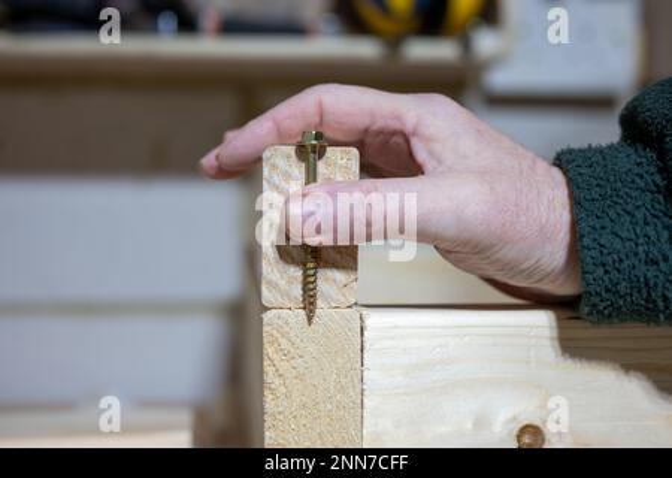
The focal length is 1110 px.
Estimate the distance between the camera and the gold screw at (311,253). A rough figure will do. It's about 438 mm away.
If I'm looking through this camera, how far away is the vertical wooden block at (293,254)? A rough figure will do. 440 mm from the camera.
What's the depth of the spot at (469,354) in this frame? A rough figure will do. Depth: 449 mm.
